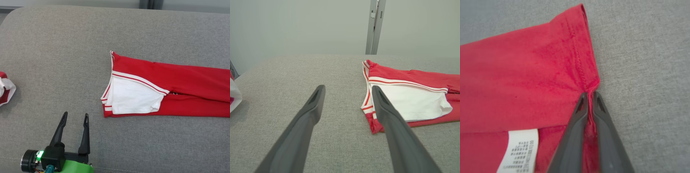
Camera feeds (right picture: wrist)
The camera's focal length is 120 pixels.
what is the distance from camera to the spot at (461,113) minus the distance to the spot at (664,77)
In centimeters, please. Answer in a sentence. The spot at (461,113) is farther by 2.5 cm.
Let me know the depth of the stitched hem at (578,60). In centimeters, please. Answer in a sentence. The depth is 10.0 cm.
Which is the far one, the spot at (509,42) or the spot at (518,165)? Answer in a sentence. My answer is the spot at (509,42).
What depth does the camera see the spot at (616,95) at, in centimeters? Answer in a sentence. The camera is 9.5 cm from the spot at (616,95).
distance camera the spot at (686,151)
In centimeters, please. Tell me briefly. Around 7.3 cm.
